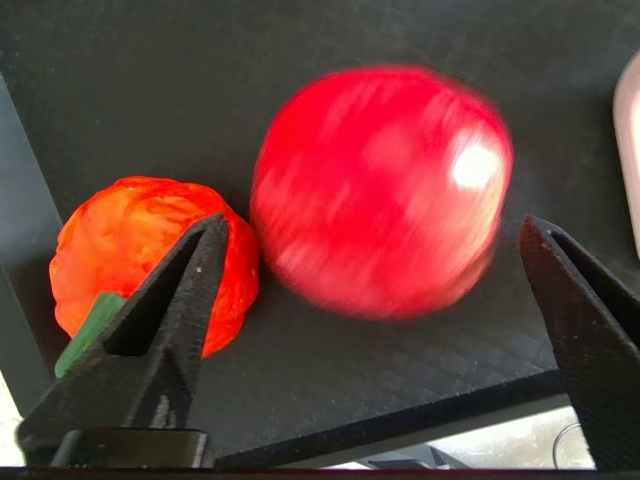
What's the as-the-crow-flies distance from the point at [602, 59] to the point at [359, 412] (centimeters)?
18.8 centimetres.
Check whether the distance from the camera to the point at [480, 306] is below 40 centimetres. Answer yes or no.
Yes.
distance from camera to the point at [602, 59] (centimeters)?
16.8 centimetres.
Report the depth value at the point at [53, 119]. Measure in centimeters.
22.5 centimetres.
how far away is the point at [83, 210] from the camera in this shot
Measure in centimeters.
17.0 centimetres.
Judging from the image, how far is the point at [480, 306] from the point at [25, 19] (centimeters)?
26.7 centimetres.
